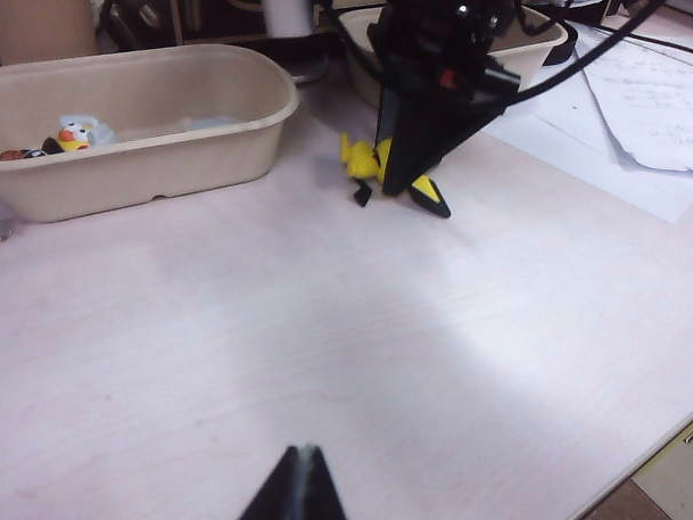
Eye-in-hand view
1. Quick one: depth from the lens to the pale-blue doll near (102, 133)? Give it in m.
0.297m
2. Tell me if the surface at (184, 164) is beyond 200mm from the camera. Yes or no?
yes
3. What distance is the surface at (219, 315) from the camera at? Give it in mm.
244mm
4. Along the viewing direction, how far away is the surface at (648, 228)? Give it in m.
0.312m
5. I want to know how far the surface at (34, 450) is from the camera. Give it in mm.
193mm
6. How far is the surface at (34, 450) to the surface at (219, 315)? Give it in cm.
8.7cm
